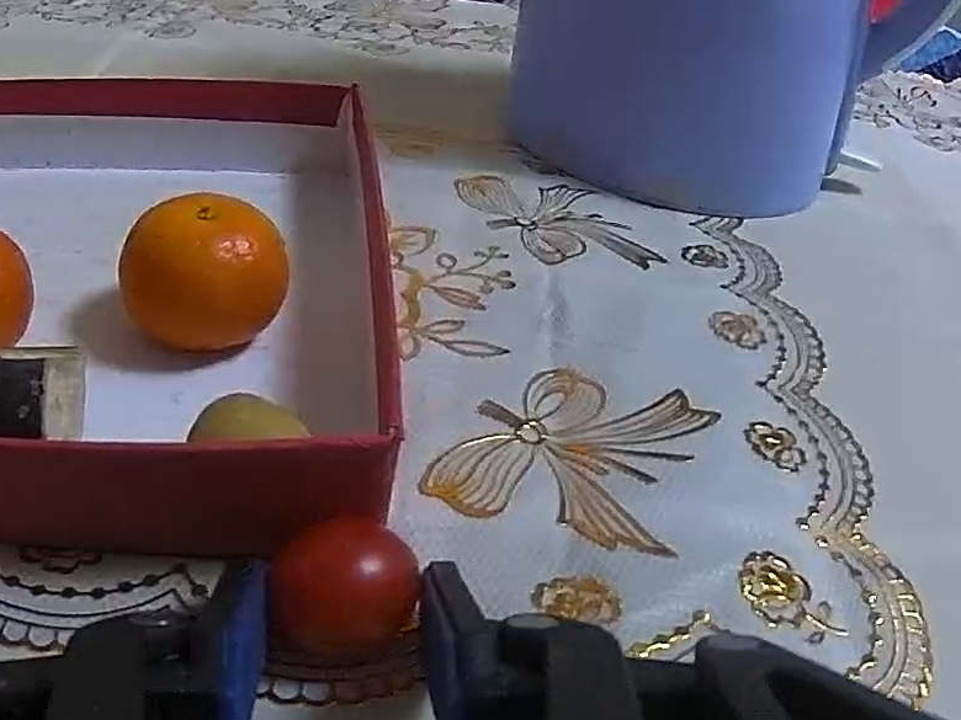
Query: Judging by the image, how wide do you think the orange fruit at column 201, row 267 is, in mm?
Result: It's about 43 millimeters across.
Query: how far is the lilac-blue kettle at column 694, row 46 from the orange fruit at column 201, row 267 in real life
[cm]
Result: Around 21.4 centimeters.
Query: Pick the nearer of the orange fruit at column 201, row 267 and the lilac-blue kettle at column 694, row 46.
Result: The orange fruit sits closer.
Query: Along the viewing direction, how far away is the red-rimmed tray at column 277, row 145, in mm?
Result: 324 millimeters from the camera.
